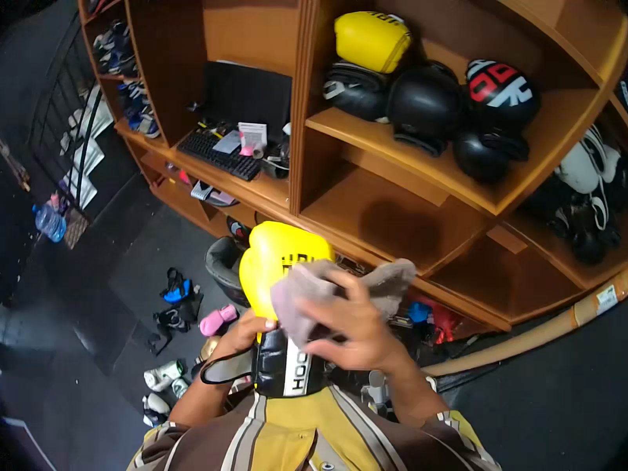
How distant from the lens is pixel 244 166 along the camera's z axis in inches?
34.92

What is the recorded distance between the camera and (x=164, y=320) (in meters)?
1.297

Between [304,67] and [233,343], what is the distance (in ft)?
1.639

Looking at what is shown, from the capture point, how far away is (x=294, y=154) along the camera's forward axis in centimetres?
57.3

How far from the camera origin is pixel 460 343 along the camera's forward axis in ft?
3.166

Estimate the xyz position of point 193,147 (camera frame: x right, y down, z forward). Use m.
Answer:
(-0.539, -0.383, 0.921)

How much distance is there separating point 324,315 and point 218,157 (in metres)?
0.857

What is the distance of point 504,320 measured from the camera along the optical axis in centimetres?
70.8

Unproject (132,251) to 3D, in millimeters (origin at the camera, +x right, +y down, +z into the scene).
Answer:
(-1484, 138, 1554)

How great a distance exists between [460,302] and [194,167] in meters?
1.181

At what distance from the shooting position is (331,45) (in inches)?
14.46

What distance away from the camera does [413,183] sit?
2.998 feet

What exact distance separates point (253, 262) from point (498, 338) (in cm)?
111.8

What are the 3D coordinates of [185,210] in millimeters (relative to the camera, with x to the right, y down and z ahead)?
(-981, -183, 1651)

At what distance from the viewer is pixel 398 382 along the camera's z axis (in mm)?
282

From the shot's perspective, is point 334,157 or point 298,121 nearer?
point 298,121

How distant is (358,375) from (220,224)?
1.345 metres

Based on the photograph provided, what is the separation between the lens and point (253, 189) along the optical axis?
0.863 m

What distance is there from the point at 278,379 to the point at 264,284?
0.501 ft
